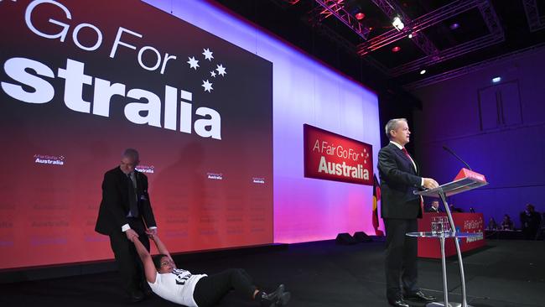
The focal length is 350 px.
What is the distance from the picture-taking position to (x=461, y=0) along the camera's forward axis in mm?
7582

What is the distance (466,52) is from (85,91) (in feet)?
31.3

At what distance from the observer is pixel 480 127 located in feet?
36.4

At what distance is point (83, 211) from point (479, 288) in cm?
414

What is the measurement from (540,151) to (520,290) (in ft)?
29.3

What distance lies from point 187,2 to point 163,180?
290cm

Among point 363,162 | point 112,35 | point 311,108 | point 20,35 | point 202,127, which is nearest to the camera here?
point 20,35

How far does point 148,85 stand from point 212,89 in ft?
3.55

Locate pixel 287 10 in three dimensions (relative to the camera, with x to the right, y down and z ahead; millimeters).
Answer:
(313, -3048, 7410)

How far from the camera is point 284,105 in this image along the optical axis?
7184 millimetres

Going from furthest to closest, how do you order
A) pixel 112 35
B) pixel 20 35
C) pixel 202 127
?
pixel 202 127
pixel 112 35
pixel 20 35

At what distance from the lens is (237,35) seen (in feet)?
20.7

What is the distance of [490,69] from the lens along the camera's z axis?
1098 cm

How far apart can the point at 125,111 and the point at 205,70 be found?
154cm

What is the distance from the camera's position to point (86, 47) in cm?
421

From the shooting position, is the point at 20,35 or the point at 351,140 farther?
the point at 351,140

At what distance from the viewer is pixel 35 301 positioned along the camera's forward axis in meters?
2.70

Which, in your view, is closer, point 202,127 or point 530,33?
point 202,127

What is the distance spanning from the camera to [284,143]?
7062 millimetres

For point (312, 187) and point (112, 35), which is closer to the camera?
point (112, 35)

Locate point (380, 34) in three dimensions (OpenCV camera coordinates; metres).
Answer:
(2.73, -3.01, 8.82)

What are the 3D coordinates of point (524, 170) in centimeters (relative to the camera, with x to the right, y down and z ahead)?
(738, 50, 1017)

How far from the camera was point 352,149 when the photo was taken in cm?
918
